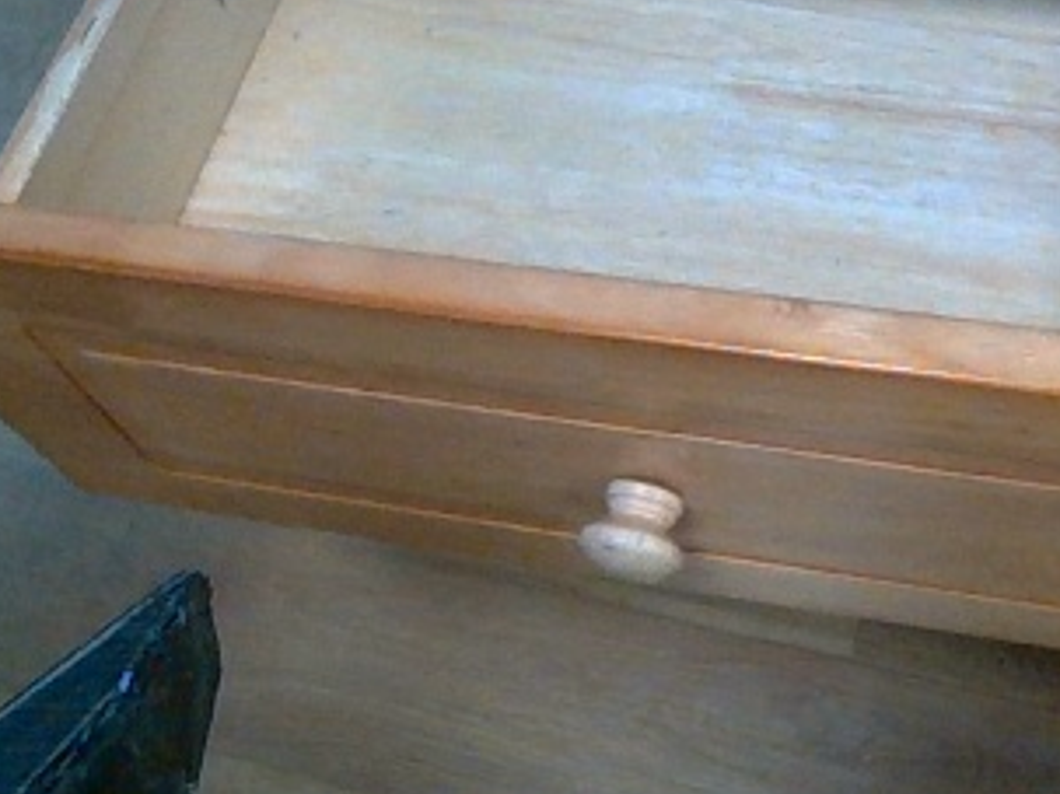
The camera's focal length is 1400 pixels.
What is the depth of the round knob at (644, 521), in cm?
31.9
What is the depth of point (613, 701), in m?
0.64
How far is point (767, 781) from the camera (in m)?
0.61
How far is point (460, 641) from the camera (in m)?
0.66
